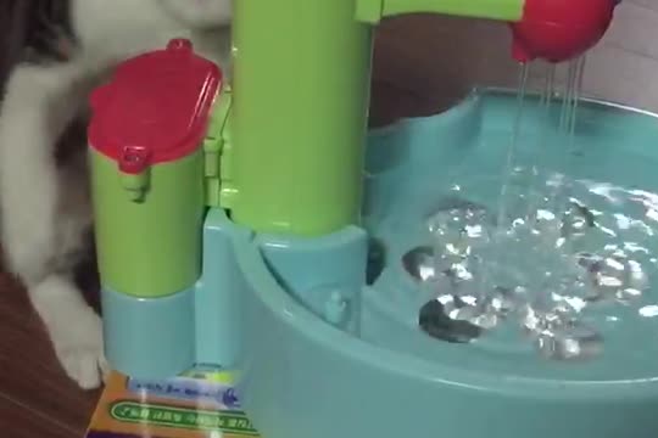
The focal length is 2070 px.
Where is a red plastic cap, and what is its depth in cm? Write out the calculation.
Position in the image: (155, 107)
Edges: (102, 153), (210, 61)
Apparent size = √((210 − 102)² + (153 − 61)²) = 142 px
Physical size ≈ 6.5 cm
Depth = focal length × physical size ÷ apparent size = 2070 × 6.5 ÷ 142 = 94.8 cm
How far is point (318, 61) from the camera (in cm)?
91.2
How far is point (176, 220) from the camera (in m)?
0.929
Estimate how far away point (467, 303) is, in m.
0.983
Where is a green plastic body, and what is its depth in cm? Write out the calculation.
Position in the image: (149, 225)
Edges: (149, 168), (149, 297)
Apparent size = 297 − 168 = 129 px
Physical size ≈ 5.8 cm
Depth = focal length × physical size ÷ apparent size = 2070 × 5.8 ÷ 129 = 93.1 cm
